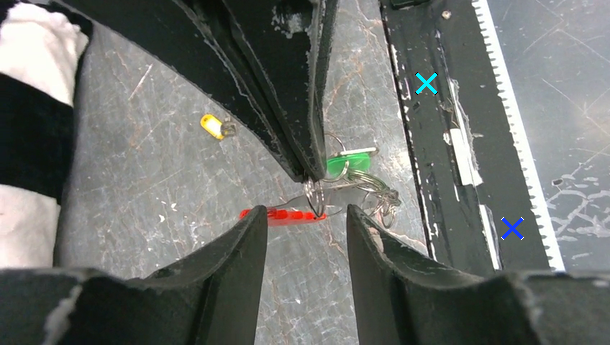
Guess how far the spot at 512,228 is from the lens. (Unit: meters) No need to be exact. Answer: 0.34 meters
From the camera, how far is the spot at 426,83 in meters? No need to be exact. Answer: 0.40 meters
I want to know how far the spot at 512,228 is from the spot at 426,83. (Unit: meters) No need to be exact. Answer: 0.20 meters
